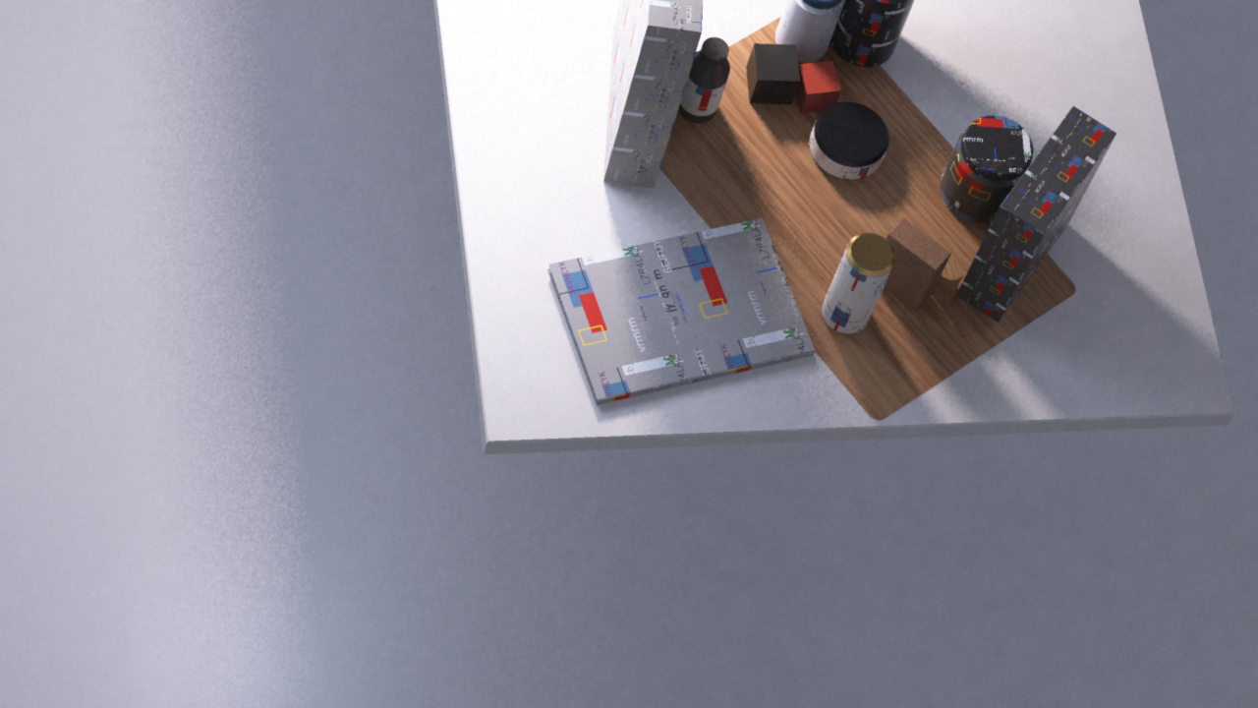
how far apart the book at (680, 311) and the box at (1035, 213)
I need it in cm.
39 cm.
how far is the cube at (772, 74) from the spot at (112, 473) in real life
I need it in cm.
108 cm.
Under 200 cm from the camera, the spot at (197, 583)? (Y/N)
N.
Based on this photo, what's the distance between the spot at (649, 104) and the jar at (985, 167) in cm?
38 cm.
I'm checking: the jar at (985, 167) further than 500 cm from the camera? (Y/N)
N.
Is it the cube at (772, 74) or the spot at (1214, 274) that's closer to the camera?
The cube at (772, 74).
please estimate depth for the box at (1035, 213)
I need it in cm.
340 cm.
